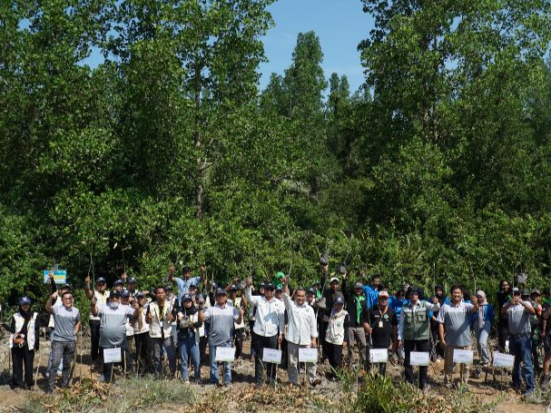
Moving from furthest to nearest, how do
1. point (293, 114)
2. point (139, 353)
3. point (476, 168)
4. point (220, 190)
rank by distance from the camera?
point (293, 114) → point (476, 168) → point (220, 190) → point (139, 353)

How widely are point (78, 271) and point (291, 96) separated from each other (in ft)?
77.4

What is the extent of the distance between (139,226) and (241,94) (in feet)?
18.1

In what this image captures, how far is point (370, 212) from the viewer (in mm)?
20423

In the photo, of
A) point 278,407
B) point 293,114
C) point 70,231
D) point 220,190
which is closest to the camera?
point 278,407

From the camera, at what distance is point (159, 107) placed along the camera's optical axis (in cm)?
1612

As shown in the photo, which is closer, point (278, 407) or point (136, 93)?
point (278, 407)

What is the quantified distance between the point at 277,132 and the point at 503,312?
10.0 metres

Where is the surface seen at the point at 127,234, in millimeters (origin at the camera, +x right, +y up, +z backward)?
(-3756, -715, -15621)

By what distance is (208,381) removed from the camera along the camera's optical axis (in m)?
9.93

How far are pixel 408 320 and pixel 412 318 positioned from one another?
87mm

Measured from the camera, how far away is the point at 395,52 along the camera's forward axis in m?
19.5

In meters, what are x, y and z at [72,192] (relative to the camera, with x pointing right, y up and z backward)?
(-5.42, 0.36, -16.46)

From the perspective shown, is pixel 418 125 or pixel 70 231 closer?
pixel 70 231

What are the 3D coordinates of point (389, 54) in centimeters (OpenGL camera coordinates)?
(371, 495, -1969)

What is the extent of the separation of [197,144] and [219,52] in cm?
275

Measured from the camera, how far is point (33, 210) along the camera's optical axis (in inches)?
663

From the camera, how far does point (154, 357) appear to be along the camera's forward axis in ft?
32.8

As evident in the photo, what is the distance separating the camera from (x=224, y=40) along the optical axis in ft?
58.3

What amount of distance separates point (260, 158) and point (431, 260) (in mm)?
5668

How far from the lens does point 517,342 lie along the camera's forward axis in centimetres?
921

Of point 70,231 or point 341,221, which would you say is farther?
point 341,221

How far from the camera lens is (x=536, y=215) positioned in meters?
20.1
